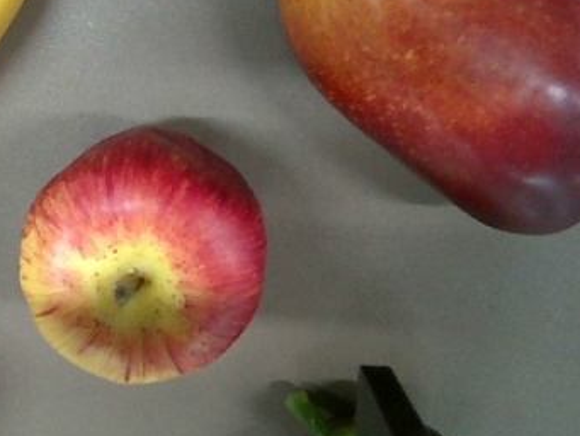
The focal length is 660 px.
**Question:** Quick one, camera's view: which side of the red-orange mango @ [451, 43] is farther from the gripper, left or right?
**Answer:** right

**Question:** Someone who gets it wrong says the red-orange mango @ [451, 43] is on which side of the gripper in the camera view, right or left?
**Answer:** left

